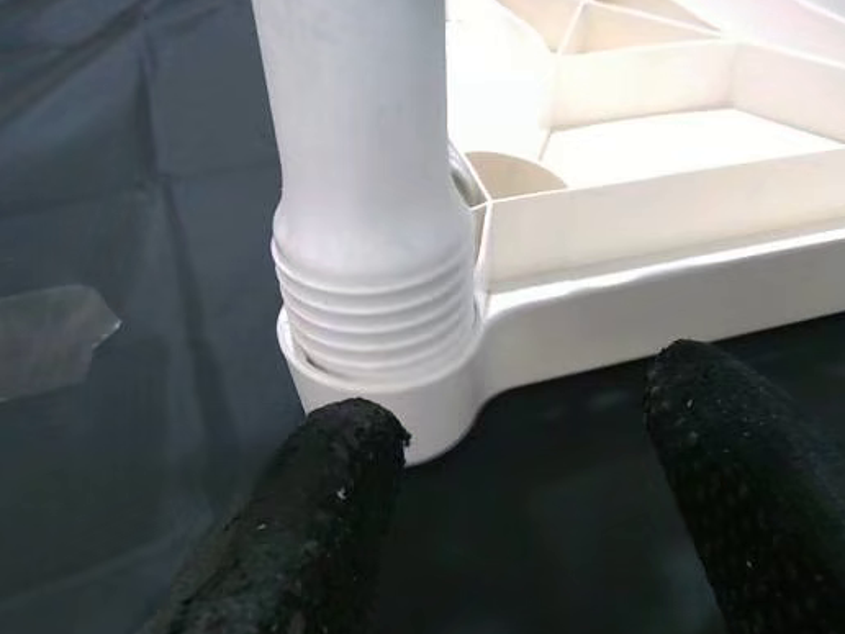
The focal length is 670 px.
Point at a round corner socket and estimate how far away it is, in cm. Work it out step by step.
Location: (439, 405)
Opposite edges: (293, 381), (482, 398)
Size in pixels = sqrt((482 - 293)**2 + (398 - 381)**2) = 190 px
Physical size ~ 5.4 cm
Depth = focal length * physical size / size in pixels = 670 * 5.4 / 190 = 19.0 cm
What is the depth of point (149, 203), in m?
0.296
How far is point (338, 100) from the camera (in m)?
0.123
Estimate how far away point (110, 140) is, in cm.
33.3
